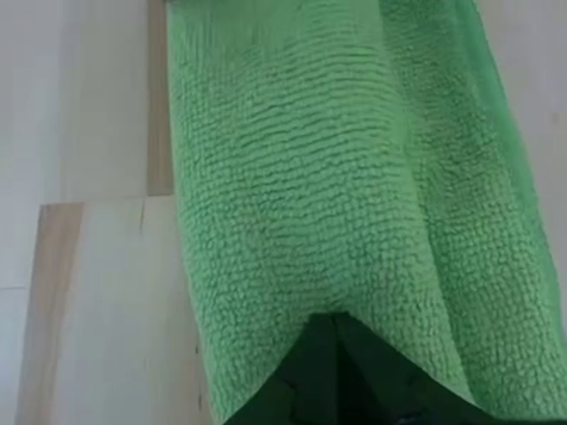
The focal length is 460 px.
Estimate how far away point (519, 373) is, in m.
0.095
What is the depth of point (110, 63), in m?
0.124
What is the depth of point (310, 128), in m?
0.108
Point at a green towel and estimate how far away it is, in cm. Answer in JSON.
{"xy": [355, 191], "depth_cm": 10.3}
